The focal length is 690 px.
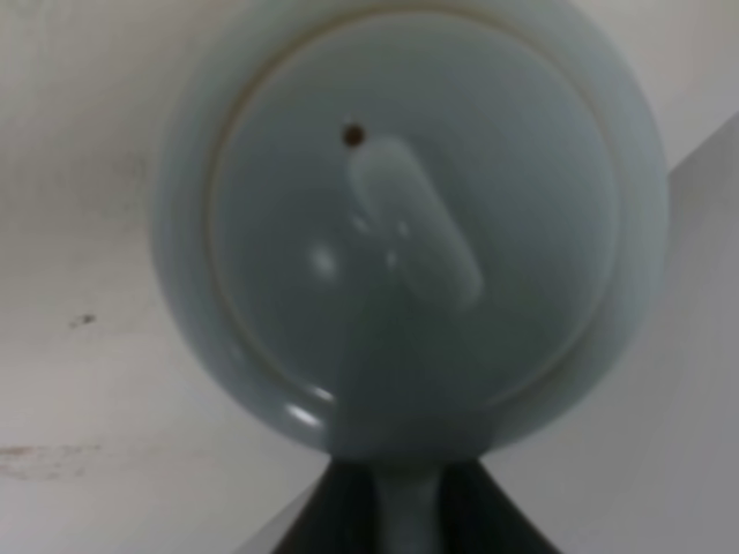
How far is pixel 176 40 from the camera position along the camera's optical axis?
0.679ft

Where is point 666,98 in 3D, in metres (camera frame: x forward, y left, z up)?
(0.322, -0.136, 0.084)

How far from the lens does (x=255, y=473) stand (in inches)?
20.59

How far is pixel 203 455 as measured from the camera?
1.510ft

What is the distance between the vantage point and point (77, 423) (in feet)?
1.201

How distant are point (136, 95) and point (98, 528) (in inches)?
14.91

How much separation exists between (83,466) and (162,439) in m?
0.046

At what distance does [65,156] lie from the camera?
0.741ft

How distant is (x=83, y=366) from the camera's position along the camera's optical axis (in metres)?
0.327

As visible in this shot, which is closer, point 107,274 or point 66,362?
point 107,274

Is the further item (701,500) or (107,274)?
(701,500)

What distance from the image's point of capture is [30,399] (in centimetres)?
33.3

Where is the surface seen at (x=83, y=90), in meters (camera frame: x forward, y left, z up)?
(0.209, 0.085, 0.057)

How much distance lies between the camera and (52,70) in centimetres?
20.0

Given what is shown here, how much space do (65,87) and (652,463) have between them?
0.358m

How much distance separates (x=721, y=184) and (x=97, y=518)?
443 millimetres

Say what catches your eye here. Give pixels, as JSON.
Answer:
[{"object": "pale-blue glossy porcelain teapot", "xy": [416, 231]}]

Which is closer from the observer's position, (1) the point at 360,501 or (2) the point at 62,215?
(1) the point at 360,501
